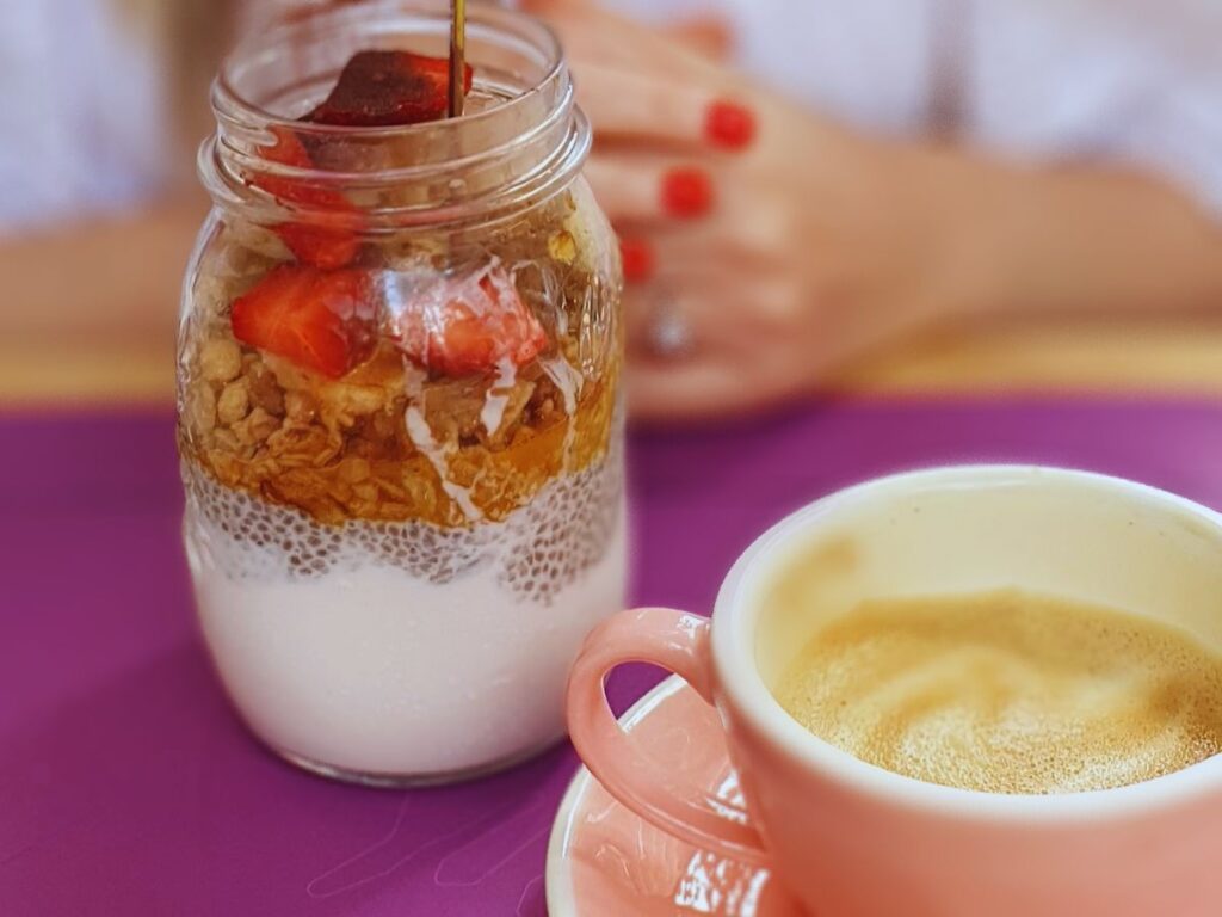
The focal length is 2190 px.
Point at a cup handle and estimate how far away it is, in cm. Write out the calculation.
Location: (623, 757)
Edge pixels: (611, 617), (702, 848)
Size in pixels = √((702 - 611)² + (848 - 617)²) = 248 px
Real size ≈ 3.9 cm
Depth = focal length · real size / size in pixels = 2190 · 3.9 / 248 = 34.4 cm
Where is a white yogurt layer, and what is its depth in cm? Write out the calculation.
Location: (395, 658)
Edge pixels: (208, 644), (567, 665)
Size in pixels = √((567 - 208)² + (665 - 644)²) = 360 px
Real size ≈ 6.3 cm
Depth = focal length · real size / size in pixels = 2190 · 6.3 / 360 = 38.3 cm
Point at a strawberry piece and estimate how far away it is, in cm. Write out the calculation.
Location: (389, 91)
Edge pixels: (306, 116), (473, 73)
Size in pixels = √((473 - 306)² + (116 - 73)²) = 172 px
Real size ≈ 2.9 cm
Depth = focal length · real size / size in pixels = 2190 · 2.9 / 172 = 36.9 cm
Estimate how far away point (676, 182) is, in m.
0.509
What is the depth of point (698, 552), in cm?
46.0
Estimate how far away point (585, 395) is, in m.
0.375
